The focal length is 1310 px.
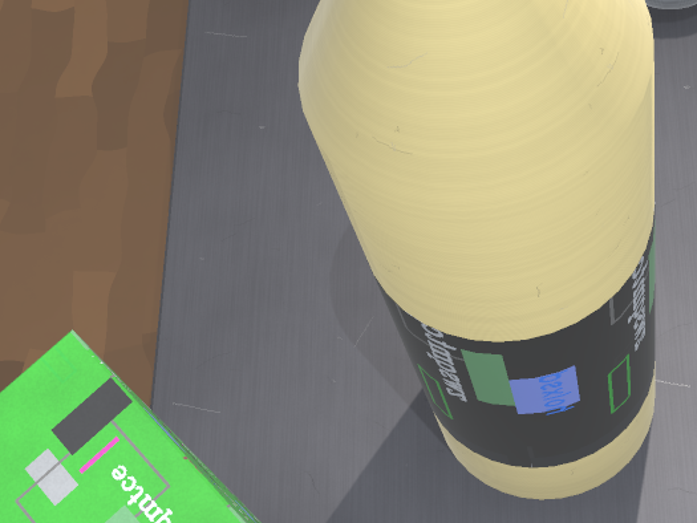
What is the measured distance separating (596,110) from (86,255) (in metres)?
1.47

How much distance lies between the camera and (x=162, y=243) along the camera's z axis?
170.0cm

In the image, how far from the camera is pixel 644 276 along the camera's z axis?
0.39 m

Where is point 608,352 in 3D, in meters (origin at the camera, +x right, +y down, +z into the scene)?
(0.080, 0.028, 0.401)

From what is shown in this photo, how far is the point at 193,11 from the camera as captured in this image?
655mm

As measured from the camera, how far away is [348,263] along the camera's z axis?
57.2 centimetres

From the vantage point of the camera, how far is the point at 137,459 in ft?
1.10

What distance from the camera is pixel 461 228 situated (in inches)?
12.32

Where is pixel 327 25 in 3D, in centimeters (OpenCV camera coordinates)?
(-0.5, -5.5, 30.7)

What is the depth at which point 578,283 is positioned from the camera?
349mm

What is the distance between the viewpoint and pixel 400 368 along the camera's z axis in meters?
0.54

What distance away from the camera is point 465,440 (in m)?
0.47

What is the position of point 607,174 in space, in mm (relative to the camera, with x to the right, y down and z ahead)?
(62, -21, 313)
